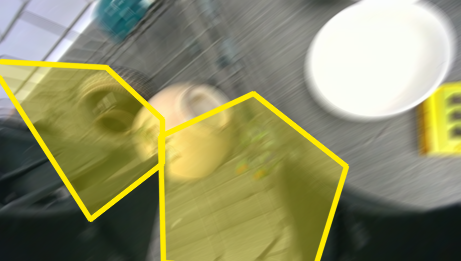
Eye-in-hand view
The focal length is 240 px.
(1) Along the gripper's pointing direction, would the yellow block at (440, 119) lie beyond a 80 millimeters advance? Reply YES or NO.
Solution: NO
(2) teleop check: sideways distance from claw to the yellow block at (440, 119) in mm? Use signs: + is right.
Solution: 197
